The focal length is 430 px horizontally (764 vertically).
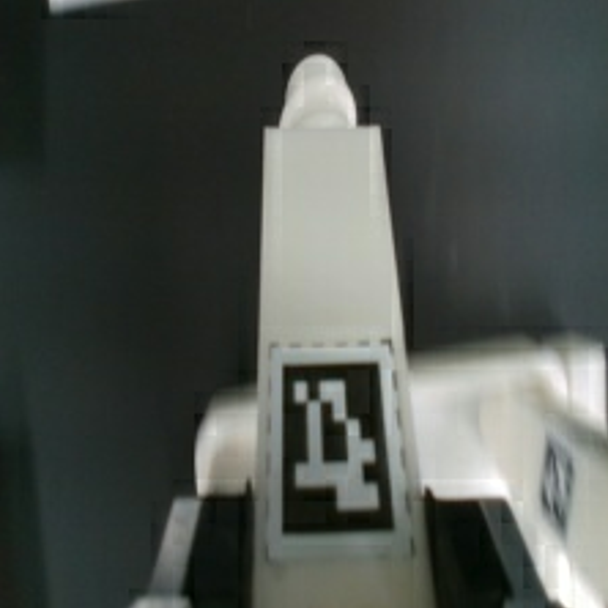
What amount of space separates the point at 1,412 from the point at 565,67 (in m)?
0.364

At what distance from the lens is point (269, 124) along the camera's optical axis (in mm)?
260

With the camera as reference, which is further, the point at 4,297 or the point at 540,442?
the point at 4,297

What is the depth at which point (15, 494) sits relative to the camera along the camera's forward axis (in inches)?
10.45

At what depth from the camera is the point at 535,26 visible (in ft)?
0.867

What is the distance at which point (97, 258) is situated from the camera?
25.9cm

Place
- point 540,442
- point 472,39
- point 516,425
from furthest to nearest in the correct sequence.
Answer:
point 472,39 > point 516,425 > point 540,442

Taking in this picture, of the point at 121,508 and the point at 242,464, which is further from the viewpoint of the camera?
the point at 121,508

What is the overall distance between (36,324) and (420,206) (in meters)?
0.234

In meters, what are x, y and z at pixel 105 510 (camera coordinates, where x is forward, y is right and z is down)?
(0.269, -0.122, 0.072)

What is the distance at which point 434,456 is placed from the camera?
27.7 cm

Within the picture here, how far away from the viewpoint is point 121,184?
0.257m

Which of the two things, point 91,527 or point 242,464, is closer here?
point 242,464

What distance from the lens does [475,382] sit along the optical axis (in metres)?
0.270

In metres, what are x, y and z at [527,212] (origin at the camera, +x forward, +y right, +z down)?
(0.271, 0.140, -0.032)

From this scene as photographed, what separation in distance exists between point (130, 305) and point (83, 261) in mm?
30

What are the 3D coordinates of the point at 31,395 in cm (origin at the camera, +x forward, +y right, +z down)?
(26.2, -16.3, 3.1)

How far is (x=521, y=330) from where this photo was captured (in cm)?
27.6

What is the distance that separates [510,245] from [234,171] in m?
0.174

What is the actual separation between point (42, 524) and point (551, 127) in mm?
343

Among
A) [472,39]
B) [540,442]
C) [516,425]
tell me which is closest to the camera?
[540,442]

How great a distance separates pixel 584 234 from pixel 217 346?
235 millimetres

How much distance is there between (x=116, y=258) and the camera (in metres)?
0.259
